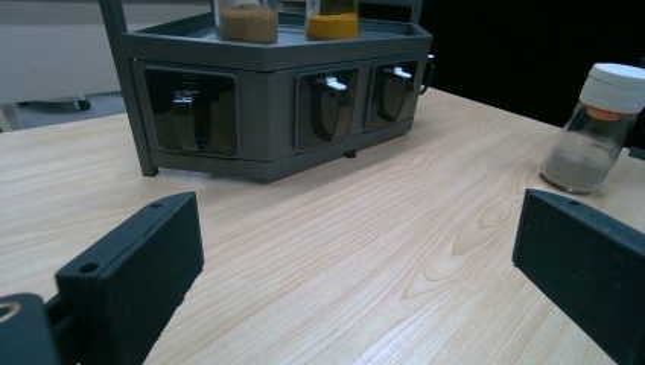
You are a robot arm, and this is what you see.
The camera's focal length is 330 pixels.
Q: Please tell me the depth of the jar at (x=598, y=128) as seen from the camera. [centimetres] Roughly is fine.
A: Approximately 40 cm.
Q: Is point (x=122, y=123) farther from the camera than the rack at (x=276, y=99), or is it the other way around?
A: Point (x=122, y=123).
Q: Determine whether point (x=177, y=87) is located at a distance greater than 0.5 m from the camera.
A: No.
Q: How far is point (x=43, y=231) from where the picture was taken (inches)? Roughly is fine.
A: Approximately 12 in.
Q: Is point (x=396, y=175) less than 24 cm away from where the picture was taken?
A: No.
